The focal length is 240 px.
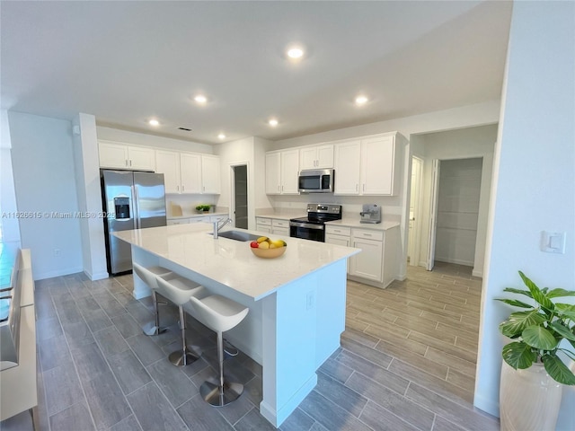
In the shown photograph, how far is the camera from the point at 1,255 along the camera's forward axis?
2227 millimetres

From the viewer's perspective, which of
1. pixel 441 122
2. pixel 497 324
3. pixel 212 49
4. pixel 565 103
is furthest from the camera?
pixel 441 122

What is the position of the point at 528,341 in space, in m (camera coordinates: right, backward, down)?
(1.08, -1.08, 0.57)

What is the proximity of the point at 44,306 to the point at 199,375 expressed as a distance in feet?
8.37

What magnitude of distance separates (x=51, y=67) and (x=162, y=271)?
2.15 m

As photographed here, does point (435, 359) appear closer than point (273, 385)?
No

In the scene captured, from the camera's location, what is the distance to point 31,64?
216 cm

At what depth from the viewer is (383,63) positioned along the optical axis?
2.14 metres

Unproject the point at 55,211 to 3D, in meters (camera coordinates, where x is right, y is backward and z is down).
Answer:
(-3.79, -3.93, -0.07)

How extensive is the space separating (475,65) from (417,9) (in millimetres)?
1115

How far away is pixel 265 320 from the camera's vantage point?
4.87 ft

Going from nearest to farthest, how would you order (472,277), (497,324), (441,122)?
(497,324), (441,122), (472,277)

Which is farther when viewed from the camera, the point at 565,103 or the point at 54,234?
the point at 54,234

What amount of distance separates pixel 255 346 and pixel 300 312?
0.74 metres

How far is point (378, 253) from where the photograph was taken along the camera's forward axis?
3.52 meters

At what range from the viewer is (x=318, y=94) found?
2844mm

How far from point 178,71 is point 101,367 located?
2.71m

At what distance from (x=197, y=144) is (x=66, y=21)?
13.5ft

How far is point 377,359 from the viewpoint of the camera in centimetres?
210

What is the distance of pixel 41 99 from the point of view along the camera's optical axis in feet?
9.82

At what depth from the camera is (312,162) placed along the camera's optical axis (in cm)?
451

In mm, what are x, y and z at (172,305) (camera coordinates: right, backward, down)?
(-1453, -3051, 1145)

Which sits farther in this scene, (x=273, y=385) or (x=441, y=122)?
(x=441, y=122)
